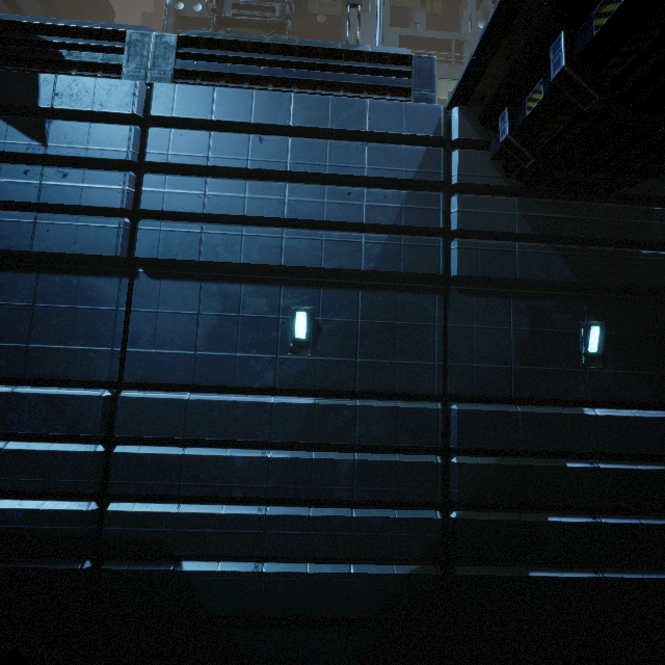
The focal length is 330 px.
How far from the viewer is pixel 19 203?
611 cm

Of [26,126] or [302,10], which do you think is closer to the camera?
[26,126]

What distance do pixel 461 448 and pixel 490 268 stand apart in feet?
11.2

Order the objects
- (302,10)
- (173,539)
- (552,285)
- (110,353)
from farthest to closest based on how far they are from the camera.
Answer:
(302,10) → (552,285) → (110,353) → (173,539)

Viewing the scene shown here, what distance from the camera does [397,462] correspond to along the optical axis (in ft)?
19.4

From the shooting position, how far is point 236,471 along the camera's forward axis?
5770 millimetres

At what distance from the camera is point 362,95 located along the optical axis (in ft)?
23.1

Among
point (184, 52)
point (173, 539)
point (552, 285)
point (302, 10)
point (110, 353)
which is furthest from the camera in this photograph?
point (302, 10)

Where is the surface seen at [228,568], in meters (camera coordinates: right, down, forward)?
(-1.76, 3.99, 5.61)

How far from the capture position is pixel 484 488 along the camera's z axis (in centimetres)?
594

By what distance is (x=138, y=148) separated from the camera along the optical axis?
6383mm

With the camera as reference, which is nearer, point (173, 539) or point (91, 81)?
point (173, 539)

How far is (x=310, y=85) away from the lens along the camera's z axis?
7.25 m

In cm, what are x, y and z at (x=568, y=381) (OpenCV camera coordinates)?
(458, 96, 645)

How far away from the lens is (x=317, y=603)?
5.61 metres

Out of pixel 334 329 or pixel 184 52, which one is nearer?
pixel 334 329

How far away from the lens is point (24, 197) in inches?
240

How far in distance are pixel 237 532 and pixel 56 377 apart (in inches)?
167

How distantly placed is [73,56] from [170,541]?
9.60 meters

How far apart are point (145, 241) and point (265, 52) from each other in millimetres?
4918

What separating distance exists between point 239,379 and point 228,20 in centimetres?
2390

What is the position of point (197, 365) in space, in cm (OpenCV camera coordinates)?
(-248, 60, 614)

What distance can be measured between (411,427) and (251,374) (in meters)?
3.08
